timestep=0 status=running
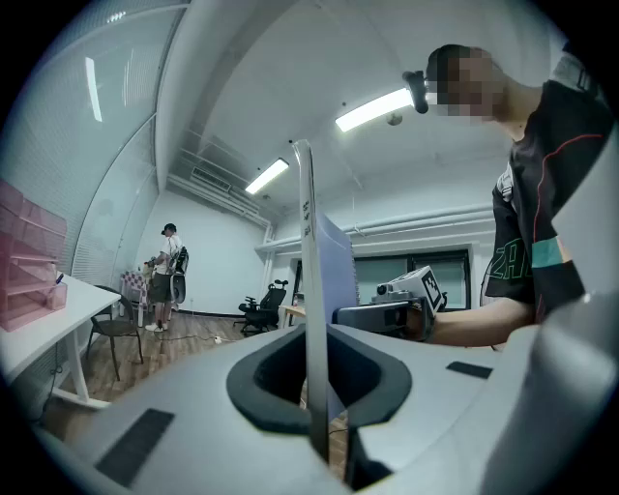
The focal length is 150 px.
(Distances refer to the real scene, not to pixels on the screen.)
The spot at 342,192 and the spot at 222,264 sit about 3.40m from each other.
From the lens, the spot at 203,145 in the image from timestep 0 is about 2.16m away.
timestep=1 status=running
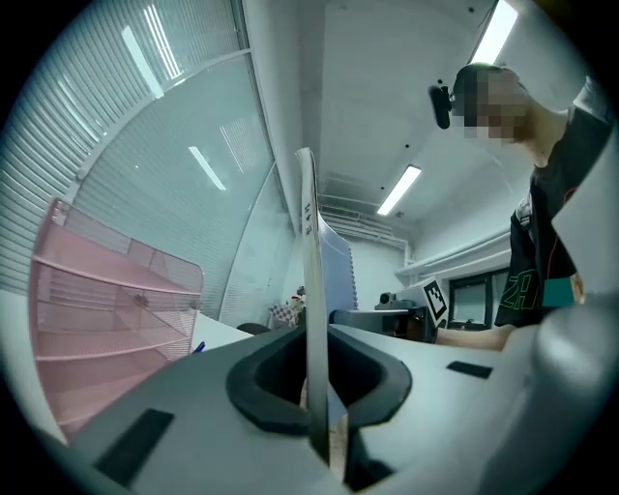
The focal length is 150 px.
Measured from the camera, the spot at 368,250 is 3.73m away.
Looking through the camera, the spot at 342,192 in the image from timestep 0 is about 3.06m away.
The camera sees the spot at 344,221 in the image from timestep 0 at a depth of 2.84m.
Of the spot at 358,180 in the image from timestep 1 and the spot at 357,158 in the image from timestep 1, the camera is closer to the spot at 357,158 in the image from timestep 1.
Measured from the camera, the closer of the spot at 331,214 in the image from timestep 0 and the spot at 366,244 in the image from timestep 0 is the spot at 366,244 in the image from timestep 0.
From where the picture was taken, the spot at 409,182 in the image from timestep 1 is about 1.81m away.
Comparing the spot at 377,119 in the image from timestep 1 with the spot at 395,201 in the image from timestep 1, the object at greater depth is the spot at 395,201 in the image from timestep 1.
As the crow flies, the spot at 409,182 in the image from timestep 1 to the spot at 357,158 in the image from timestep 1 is 1.02m.
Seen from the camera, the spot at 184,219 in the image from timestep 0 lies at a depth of 2.75m.
